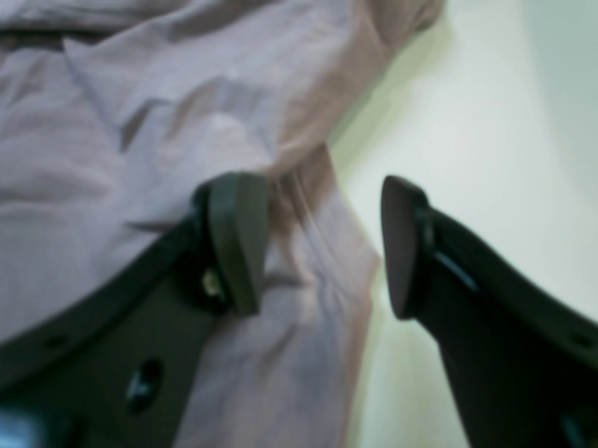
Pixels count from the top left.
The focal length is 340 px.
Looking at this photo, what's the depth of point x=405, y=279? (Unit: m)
It's about 0.091 m away.
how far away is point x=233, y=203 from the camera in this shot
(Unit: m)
The camera is 0.089 m from point x=233, y=203.
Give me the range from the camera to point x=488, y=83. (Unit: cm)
Roughly 19.4 cm from the viewpoint.
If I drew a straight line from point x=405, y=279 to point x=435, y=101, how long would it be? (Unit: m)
About 0.144 m apart.
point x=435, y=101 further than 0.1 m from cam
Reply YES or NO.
YES.
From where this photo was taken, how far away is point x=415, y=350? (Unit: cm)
Its depth is about 16.1 cm.
